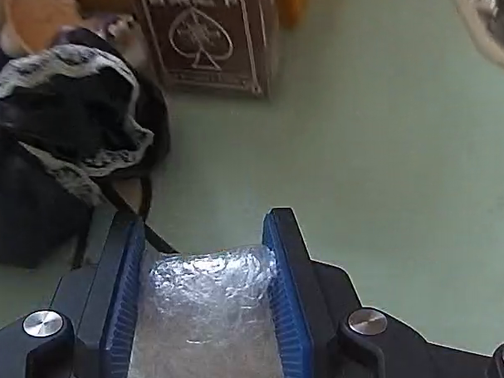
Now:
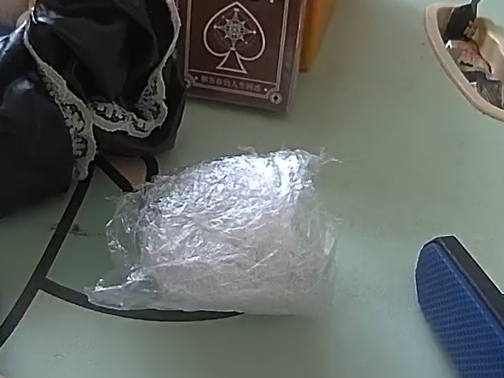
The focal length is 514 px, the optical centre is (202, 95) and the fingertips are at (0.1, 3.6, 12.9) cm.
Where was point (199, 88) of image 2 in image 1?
[181, 84]
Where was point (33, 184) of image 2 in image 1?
[53, 234]
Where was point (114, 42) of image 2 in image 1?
[78, 115]
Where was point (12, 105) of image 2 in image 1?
[12, 183]
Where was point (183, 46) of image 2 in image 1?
[154, 52]
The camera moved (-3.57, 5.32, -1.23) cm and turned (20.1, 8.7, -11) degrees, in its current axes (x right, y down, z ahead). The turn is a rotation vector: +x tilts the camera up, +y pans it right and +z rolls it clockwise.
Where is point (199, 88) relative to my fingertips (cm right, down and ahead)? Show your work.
In image 1: (181, 84)
Lens distortion: small
With the camera's turn undone = (181, 84) rotated by (-20.1, -8.7, 11) degrees = (82, 259)
Parallax in y = 259 - 88 = 171 px
Pixels from centre = 259 - 95 = 164 px
Depth = (focal length × move down - pixels from centre × move ahead) / parallax = (514 × 5.32 - 164 × (-1.23)) / 171 = (2734.48 - (-201.72)) / 171 = 2936.2 / 171 = 17.2 cm
Right of the camera = (x - centre x) × depth / focal length = (199 - 202) × 17.2 / 514 = -0.1 cm
Down from the camera = (y - centre y) × depth / focal length = (88 - 95) × 17.2 / 514 = -0.2 cm
From the fingertips = (right, down, depth) - fingertips = (-0.1, -0.2, 17.2) - (0.1, 3.6, 12.9) = (-0.2, -3.8, 4.3) cm
Between the fingers? no
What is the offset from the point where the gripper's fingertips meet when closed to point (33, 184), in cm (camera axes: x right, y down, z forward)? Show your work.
In image 1: (53, 234)
Lens distortion: significant, but it mostly cancels in the depth
With the camera's turn undone = (53, 234) rotated by (-20.1, -8.7, 11) degrees = (-123, 425)
Parallax in y = 425 - 184 = 241 px
Pixels from centre = 425 - 95 = 330 px
Depth = (focal length × move down - pixels from centre × move ahead) / parallax = (514 × 5.32 - 330 × (-1.23)) / 241 = (2734.48 - (-405.9)) / 241 = 3140.38 / 241 = 13.0 cm
Right of the camera ≈ -4.5 cm
Down from the camera ≈ 2.3 cm
From the fingertips = (right, down, depth) - fingertips = (-4.5, 2.3, 13.0) - (0.1, 3.6, 12.9) = (-4.6, -1.3, 0.1) cm
Between the fingers? maybe
